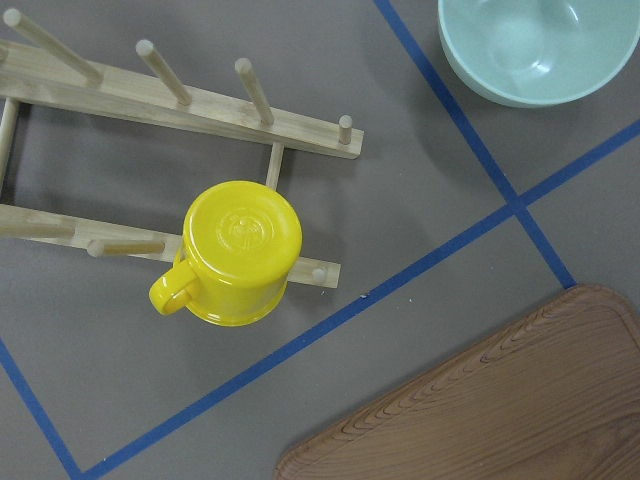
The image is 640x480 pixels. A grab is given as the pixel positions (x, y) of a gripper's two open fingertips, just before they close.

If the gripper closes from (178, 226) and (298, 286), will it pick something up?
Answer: Yes

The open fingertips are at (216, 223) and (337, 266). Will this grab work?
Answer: No

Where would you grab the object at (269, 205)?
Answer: [[174, 227], [300, 293]]

